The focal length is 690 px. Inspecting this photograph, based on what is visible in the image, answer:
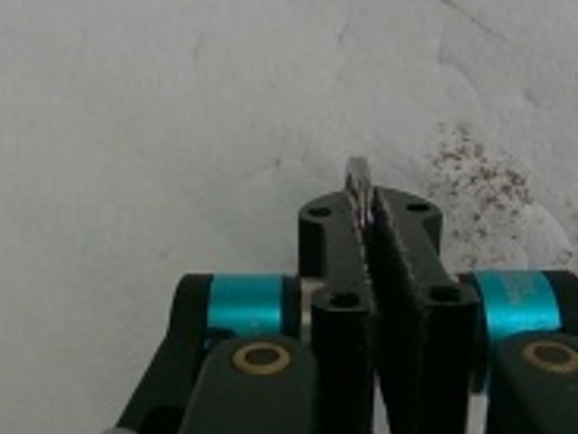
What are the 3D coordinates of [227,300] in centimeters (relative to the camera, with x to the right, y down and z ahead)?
(-0.7, 1.0, 8.4)

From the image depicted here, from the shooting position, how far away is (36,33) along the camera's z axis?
0.459 feet

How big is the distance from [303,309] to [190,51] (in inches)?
2.67

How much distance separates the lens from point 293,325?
8.3cm

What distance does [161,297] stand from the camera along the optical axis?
0.429 ft

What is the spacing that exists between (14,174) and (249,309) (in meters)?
0.079

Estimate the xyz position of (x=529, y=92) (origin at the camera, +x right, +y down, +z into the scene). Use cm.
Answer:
(4.2, -2.2, 11.8)

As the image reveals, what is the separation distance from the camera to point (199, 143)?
0.429 ft

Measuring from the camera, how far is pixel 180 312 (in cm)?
8.4

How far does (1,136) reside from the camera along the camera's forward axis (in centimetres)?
14.0

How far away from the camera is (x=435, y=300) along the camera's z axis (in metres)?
0.077

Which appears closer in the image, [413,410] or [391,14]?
[413,410]

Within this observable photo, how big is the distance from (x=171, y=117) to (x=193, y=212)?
0.019m

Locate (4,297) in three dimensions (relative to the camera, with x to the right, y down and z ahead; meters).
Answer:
(-0.057, 0.016, 0.138)

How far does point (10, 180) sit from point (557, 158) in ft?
0.345

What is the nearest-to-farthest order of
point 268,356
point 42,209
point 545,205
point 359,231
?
point 268,356 → point 359,231 → point 545,205 → point 42,209

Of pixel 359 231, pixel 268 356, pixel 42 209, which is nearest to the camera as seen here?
pixel 268 356

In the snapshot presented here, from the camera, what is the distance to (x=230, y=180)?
129 millimetres

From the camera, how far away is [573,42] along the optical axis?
11.7 centimetres

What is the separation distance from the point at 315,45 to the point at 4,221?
2.83 inches

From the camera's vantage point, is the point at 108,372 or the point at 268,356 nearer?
the point at 268,356

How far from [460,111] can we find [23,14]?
0.090 m

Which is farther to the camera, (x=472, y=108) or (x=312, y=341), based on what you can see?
(x=472, y=108)
